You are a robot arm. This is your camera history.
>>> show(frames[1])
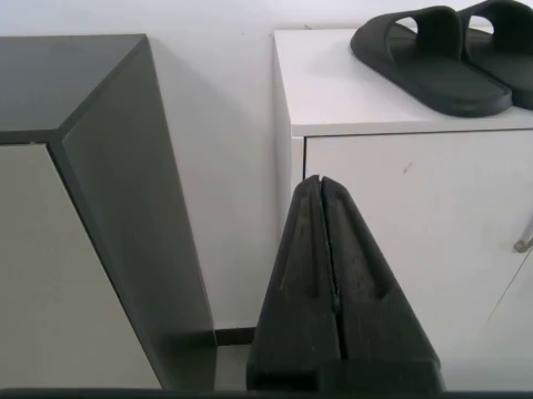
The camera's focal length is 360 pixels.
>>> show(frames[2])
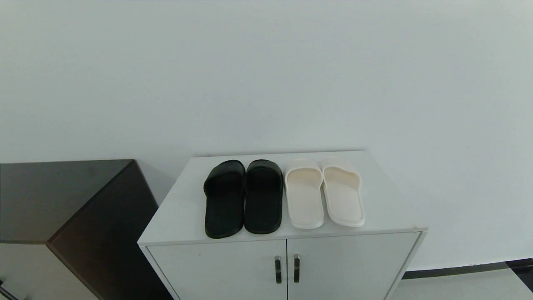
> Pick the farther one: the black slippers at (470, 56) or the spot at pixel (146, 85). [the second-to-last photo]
the spot at pixel (146, 85)
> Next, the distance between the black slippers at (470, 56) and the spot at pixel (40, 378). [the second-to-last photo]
approx. 551 mm
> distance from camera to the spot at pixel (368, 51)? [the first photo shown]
approx. 301 mm
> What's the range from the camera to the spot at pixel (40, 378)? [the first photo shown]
approx. 426 mm
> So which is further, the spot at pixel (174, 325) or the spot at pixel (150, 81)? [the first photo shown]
the spot at pixel (174, 325)
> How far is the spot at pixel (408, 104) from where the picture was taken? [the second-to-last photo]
approx. 246 mm
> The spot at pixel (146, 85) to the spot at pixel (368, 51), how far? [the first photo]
approx. 238 mm
